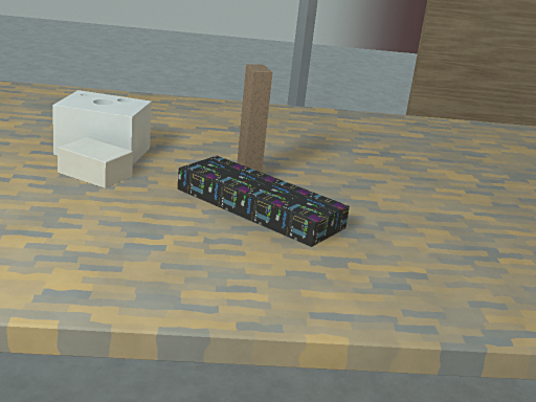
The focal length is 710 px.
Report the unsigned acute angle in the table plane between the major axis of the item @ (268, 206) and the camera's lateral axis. 38 deg
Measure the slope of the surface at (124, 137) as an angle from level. 90 deg
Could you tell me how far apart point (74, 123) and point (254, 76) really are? 9.6 inches
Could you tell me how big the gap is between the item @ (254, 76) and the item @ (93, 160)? 5.5 inches
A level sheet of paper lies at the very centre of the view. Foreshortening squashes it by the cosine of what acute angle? 67 deg
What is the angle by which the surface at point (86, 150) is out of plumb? 88 deg
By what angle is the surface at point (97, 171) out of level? 90 deg
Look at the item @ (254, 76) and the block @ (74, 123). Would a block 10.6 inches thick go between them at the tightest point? No
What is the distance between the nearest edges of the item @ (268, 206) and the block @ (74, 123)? 3.5 inches
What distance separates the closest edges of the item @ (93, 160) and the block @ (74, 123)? 0.3 inches
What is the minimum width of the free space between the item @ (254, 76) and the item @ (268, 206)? 0.6 inches
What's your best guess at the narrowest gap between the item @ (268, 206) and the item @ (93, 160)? 2.6 inches
